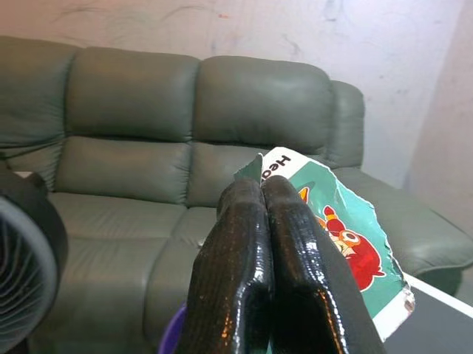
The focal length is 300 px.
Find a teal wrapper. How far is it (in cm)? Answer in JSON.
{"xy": [342, 233], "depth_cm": 12.4}
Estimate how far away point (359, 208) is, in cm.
13.4
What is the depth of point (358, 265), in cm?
11.4
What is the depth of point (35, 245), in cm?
35.1
